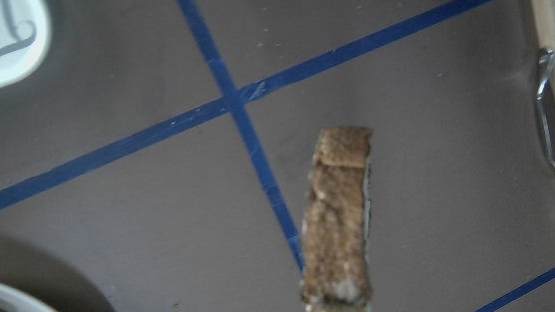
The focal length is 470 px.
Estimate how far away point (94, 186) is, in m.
0.284
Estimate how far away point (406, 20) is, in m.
0.311
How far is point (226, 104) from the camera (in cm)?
29.3
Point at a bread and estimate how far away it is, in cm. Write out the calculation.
Location: (336, 288)
Edge pixels: (302, 292), (370, 291)
Apparent span = √((370 − 302)² + (292 − 291)²) = 68 px
Physical span ≈ 1.6 cm
Distance from the camera = focal length × physical span ÷ apparent span = 470 × 1.6 ÷ 68 = 11.1 cm
